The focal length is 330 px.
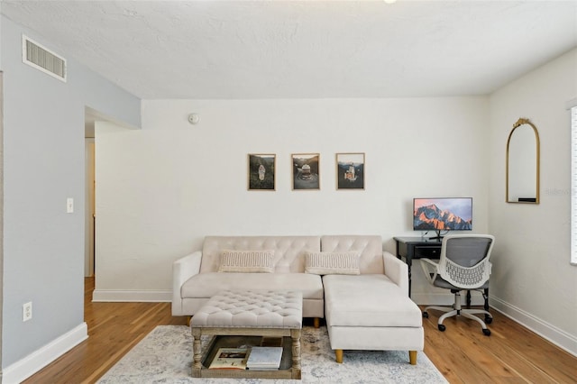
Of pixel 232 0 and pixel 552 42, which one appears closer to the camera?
pixel 232 0

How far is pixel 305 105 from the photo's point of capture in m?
4.07

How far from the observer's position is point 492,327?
10.7ft

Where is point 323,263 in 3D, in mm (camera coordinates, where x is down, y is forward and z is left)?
(795, 3627, -385)

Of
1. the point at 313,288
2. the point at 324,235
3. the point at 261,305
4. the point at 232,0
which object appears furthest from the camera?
the point at 324,235

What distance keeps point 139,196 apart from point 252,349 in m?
2.54

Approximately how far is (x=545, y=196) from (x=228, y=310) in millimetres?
2989

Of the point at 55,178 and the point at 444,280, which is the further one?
the point at 444,280

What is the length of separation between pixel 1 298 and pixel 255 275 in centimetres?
205

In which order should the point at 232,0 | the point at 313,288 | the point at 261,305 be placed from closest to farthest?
the point at 232,0
the point at 261,305
the point at 313,288

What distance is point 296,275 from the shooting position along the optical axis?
352 cm

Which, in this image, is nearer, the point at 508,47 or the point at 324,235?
the point at 508,47

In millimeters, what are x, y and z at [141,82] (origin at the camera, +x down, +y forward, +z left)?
(-1177, 3514, 1583)

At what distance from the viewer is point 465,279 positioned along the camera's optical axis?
318 centimetres

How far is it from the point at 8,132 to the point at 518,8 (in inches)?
139

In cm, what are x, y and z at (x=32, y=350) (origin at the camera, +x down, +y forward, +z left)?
(117, 242, 189)

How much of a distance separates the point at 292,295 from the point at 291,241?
113 cm

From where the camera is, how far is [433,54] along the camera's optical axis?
2.81 m

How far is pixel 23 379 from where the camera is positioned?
2.31 m

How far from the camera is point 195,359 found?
7.55ft

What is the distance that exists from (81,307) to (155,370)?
109 cm

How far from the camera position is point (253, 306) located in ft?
8.26

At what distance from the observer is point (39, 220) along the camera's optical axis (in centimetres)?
249
